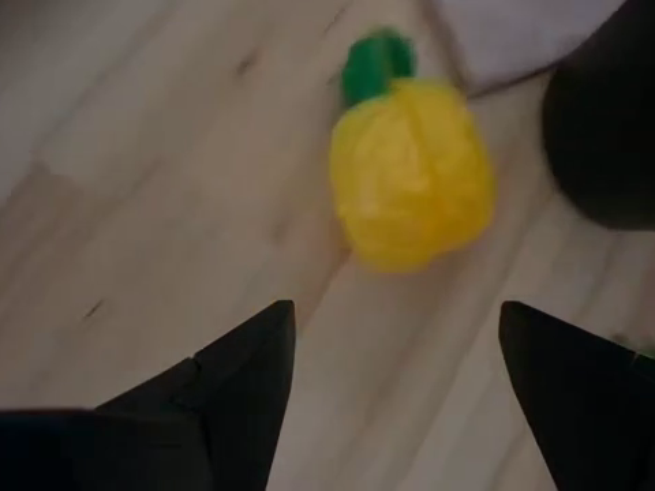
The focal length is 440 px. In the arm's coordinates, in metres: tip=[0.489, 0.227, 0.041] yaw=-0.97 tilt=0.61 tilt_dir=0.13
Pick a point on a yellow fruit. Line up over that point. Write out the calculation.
Yellow fruit: at (412, 173)
Going straight down, the gripper lands at: (354, 328)
Offset right in the picture ≈ 0.004 m
Offset up in the picture ≈ 0.040 m
Picture right, in the arm's axes = (cos(yaw), sin(yaw)) = (cos(-0.97), sin(-0.97)) = (0.565, -0.825)
Picture up, in the arm's axes = (-sin(yaw), cos(yaw)) = (0.825, 0.565)
Move = offset right × picture right + offset up × picture up = 0.004 × (0.565, -0.825) + 0.040 × (0.825, 0.565) = (0.035, 0.019) m
New position = tip + move = (0.489, 0.227) + (0.035, 0.019) = (0.524, 0.246) m
Distance to move = √(0.035² + 0.019²) = 0.040 m
Already lined up (within 0.02 m)? 0.040 ≥ 0.02, so no
